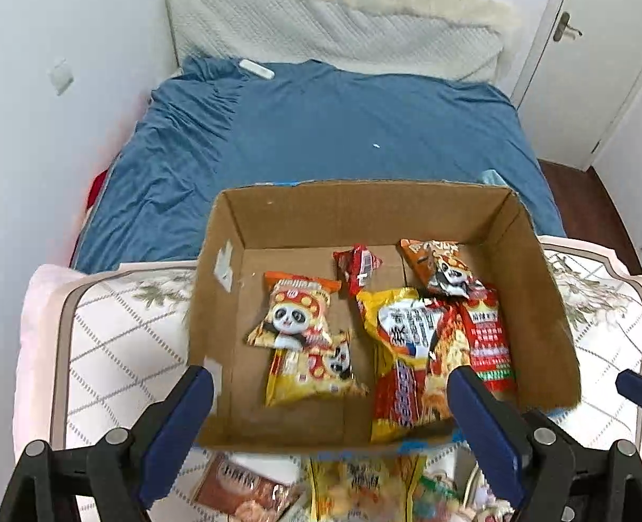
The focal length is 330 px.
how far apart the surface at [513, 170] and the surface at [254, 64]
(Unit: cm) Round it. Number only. 111
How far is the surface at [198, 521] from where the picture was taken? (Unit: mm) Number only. 229
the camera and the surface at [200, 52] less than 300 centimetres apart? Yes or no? Yes
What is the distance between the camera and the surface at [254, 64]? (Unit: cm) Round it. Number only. 119
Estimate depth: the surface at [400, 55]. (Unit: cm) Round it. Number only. 119
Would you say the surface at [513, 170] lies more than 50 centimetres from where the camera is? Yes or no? Yes
